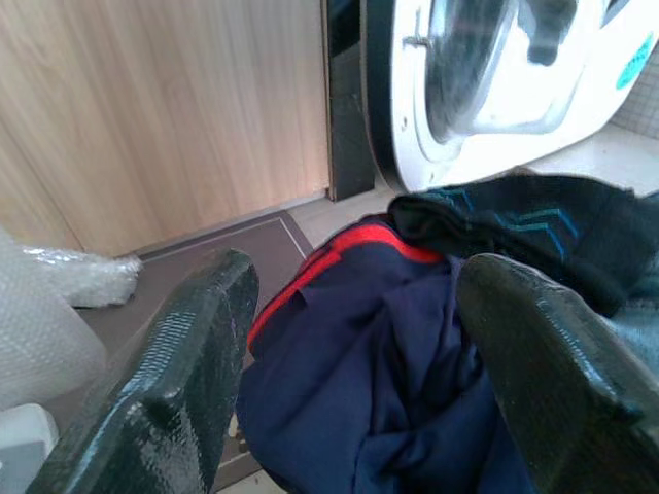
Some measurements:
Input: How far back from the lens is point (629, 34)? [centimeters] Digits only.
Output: 81.1
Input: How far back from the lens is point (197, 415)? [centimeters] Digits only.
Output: 6.2
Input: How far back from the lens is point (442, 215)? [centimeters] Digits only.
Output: 32.5
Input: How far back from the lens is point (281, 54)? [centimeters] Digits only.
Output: 66.1
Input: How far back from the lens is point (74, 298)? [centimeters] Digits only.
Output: 62.2
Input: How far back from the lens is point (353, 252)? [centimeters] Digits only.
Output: 31.5
